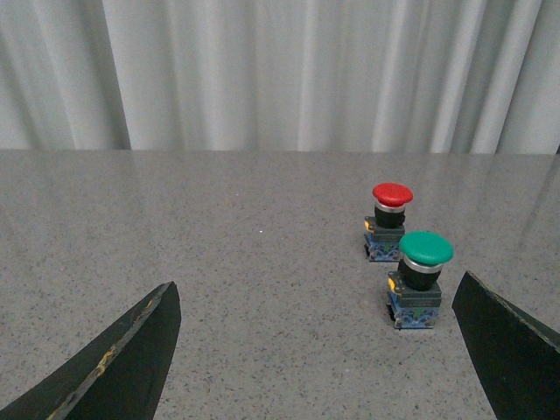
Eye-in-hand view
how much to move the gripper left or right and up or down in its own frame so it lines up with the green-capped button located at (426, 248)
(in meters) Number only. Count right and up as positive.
(0.101, -0.082)
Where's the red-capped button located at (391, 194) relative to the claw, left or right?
right
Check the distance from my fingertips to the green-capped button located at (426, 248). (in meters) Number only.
0.187
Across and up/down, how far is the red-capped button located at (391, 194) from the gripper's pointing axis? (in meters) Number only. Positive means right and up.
(0.100, -0.082)
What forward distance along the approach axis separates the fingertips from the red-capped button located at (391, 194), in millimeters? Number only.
225
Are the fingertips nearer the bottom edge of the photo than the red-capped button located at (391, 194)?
yes
